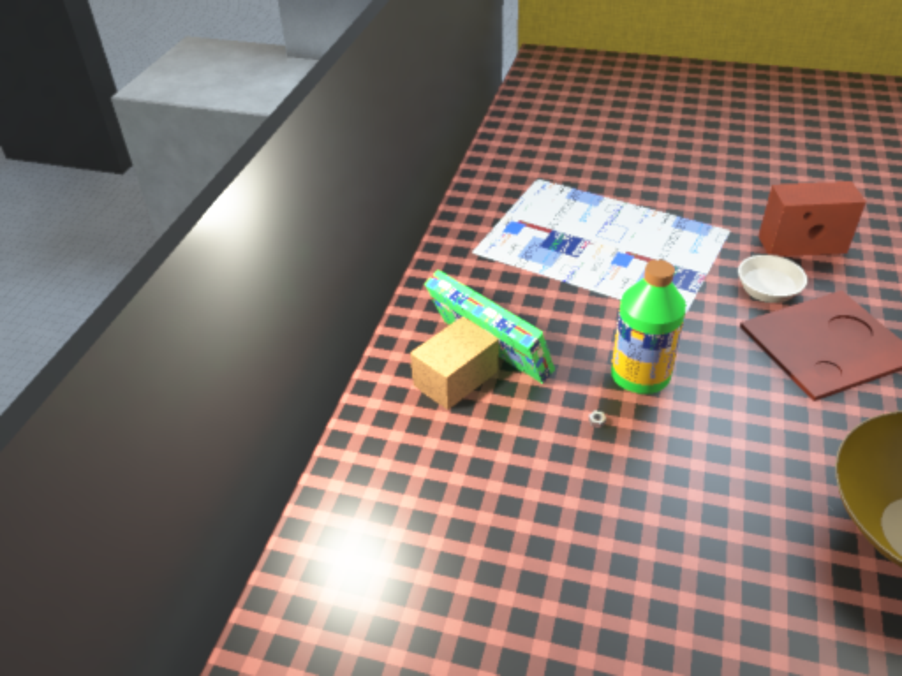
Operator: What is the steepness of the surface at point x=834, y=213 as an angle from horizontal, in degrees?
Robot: 90
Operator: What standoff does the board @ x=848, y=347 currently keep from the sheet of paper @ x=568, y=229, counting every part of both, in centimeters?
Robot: 6.5
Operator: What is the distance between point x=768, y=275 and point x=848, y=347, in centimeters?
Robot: 15.1
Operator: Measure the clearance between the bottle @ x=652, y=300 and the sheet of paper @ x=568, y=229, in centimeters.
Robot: 7.8
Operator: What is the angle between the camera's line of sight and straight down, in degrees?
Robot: 47
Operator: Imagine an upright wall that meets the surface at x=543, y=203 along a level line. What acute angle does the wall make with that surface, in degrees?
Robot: 90
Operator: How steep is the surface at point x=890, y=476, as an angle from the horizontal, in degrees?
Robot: 40
